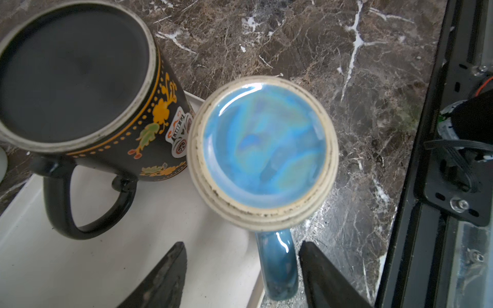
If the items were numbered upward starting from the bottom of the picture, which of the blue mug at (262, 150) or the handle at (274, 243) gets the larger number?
the blue mug
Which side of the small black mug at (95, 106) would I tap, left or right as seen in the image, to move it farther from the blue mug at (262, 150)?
right
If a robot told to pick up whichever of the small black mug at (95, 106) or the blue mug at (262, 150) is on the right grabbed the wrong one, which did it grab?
the small black mug
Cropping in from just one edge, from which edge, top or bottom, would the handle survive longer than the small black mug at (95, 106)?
top
